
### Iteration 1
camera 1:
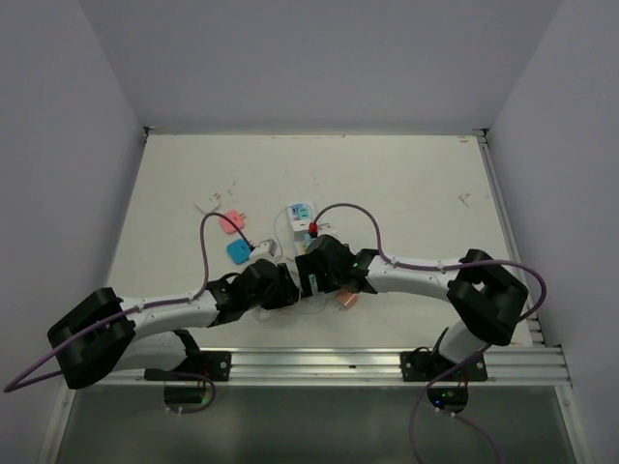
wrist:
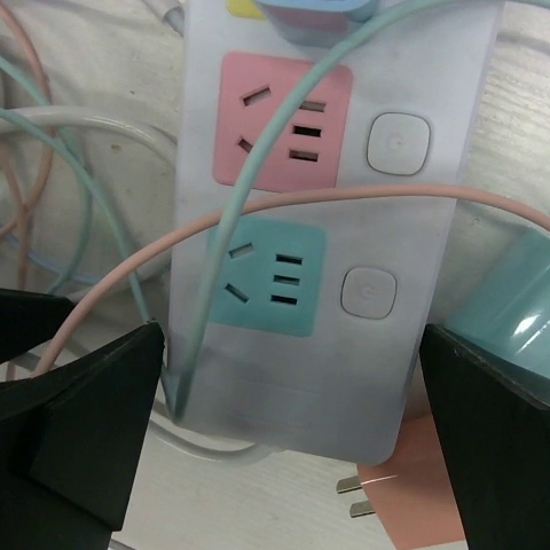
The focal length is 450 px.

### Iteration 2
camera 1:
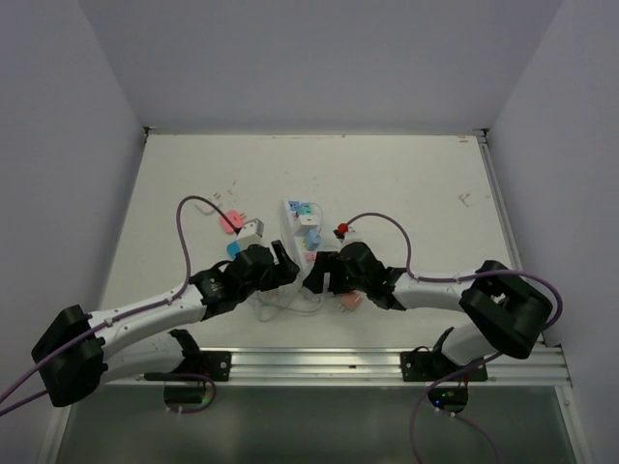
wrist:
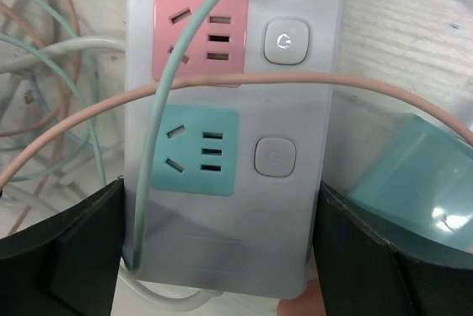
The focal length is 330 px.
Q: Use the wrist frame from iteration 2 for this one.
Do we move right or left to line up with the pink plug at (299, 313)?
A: Easy: right.
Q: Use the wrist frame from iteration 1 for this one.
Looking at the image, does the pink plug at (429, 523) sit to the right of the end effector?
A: Yep
